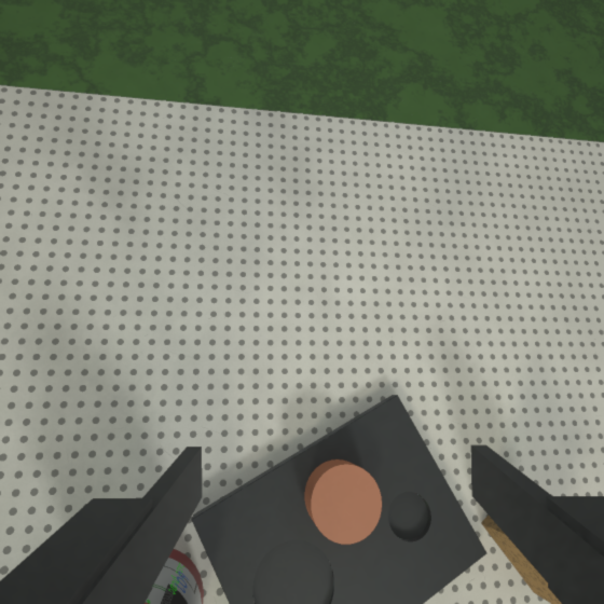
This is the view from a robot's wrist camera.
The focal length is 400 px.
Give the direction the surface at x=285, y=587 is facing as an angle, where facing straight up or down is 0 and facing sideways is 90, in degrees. around 0 degrees
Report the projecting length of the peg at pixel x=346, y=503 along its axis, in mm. around 22 mm
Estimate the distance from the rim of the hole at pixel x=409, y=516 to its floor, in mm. around 5 mm
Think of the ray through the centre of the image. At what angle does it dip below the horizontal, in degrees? around 73 degrees
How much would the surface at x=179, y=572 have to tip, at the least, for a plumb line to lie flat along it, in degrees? around 0 degrees
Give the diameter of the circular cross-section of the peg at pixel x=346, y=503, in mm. around 40 mm
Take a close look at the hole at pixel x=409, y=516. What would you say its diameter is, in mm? around 28 mm
